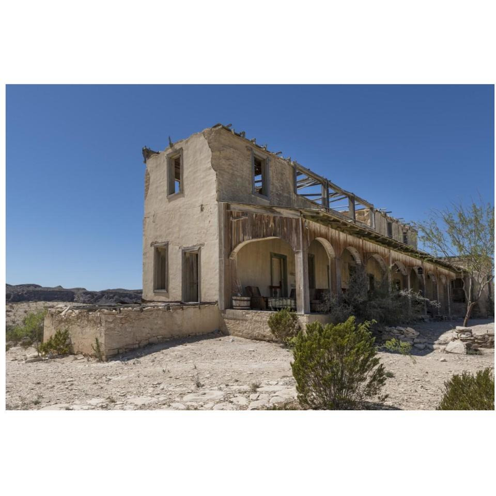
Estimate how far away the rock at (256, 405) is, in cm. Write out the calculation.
Edge pixels: (248, 406), (266, 403)
Real span: about 25.6 cm
Span in pixels = sqrt((266 - 248)^2 + (406 - 403)^2) = 18 px
Focal length: about 370 px
Distance = focal length * real span / span in pixels = 370 * 25.6 / 18 = 526.2 cm
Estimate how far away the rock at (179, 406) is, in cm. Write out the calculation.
Edge pixels: (170, 405), (187, 407)
Real span: about 24.9 cm
Span in pixels = sqrt((187 - 170)^2 + (407 - 405)^2) = 17 px
Distance = focal length * real span / span in pixels = 370 * 24.9 / 17 = 541.9 cm
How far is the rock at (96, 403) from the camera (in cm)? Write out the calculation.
Edge pixels: (86, 402), (107, 402)
Real span: about 31.5 cm
Span in pixels = 107 - 86 = 21 px
Distance = focal length * real span / span in pixels = 370 * 31.5 / 21 = 555.0 cm
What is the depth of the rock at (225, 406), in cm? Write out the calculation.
Edge pixels: (212, 407), (235, 407)
Real span: about 32.6 cm
Span in pixels = 235 - 212 = 23 px
Distance = focal length * real span / span in pixels = 370 * 32.6 / 23 = 524.4 cm
